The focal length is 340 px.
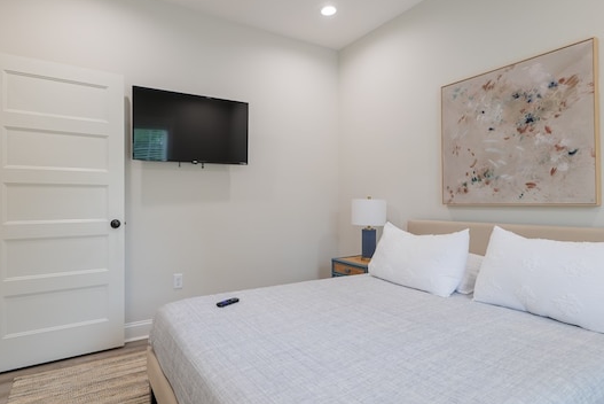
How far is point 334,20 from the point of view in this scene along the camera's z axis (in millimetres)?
3207

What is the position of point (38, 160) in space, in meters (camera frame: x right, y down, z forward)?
(-1.84, -0.29, 2.27)

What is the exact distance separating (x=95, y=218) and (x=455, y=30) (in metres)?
3.12

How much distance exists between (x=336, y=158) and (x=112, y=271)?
249 cm

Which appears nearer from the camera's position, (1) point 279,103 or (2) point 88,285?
(2) point 88,285

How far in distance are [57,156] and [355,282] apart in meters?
2.27

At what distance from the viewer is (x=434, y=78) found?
2863 mm

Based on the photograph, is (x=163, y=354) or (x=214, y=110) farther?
(x=214, y=110)

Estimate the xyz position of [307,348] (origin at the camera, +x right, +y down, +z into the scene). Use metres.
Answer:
(0.02, 0.55, 1.29)

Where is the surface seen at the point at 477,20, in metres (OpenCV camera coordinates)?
(1.29, -1.34, 2.58)

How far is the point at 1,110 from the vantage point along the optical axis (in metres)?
2.15

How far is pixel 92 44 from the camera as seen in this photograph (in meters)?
2.56

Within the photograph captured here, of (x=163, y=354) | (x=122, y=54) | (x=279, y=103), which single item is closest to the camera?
(x=163, y=354)

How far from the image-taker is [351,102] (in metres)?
3.70

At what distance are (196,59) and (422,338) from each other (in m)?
2.83

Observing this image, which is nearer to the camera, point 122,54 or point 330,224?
point 122,54

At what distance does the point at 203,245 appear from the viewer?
10.1ft

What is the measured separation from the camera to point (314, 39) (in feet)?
11.8

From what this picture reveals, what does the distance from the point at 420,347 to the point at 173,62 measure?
2.85m

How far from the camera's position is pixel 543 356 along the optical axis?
4.15ft

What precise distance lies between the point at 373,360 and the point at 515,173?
1785mm

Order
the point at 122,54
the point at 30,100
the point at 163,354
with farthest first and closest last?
the point at 122,54 > the point at 30,100 > the point at 163,354

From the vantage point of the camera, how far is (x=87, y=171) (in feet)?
7.98
